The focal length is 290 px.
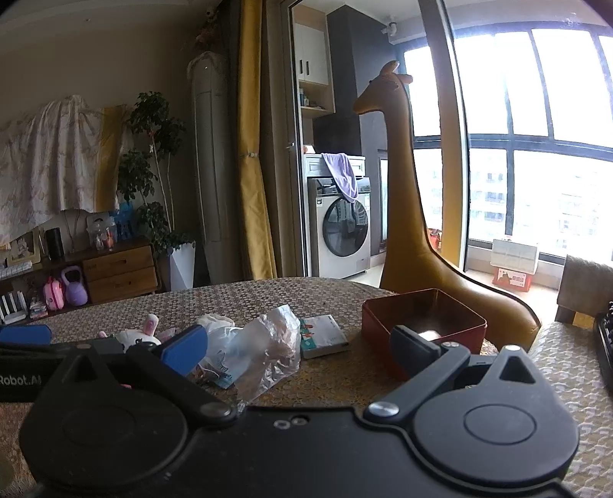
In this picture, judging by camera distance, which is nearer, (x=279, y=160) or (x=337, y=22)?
(x=279, y=160)

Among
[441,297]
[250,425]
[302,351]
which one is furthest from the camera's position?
[441,297]

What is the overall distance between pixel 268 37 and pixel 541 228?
8.493 feet

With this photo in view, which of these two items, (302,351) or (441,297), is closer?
(302,351)

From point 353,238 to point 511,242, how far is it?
4.341ft

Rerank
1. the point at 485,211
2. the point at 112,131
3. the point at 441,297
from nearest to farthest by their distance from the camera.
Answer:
the point at 441,297
the point at 112,131
the point at 485,211

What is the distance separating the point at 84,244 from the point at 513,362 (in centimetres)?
227.1

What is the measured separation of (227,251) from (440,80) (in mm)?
1663

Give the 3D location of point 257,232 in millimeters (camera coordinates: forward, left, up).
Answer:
(1859, 290, 187)

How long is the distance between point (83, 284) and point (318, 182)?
1783 mm

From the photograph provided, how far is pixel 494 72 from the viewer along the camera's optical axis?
1.66 m

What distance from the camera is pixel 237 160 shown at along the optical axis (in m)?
1.76

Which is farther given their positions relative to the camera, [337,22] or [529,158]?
[337,22]

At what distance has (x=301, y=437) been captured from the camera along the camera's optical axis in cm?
4.9

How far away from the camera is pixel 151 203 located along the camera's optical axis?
1.79 metres

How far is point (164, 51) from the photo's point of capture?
157.4cm

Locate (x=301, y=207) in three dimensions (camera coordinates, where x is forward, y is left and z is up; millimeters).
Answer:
(1844, 3, 351)

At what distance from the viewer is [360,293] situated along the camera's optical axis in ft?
2.45

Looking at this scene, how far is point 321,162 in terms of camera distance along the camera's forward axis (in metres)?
2.01

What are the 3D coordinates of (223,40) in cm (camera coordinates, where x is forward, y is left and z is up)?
(159.9, 58.8, 165.5)

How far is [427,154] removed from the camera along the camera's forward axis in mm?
2542

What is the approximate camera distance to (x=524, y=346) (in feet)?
1.95

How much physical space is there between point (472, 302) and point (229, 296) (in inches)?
28.37
